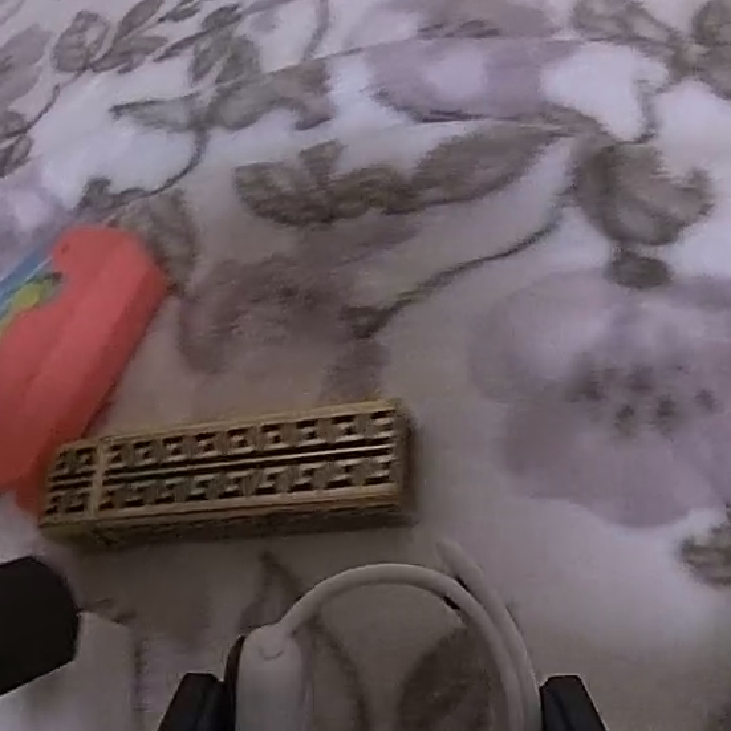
Does a tool sliding straight from the toy to the bar move toward the image's left edge?
No.
Which way would a fan aimed from the bar at the toy push the air, right or left as seen by the camera?
Left.
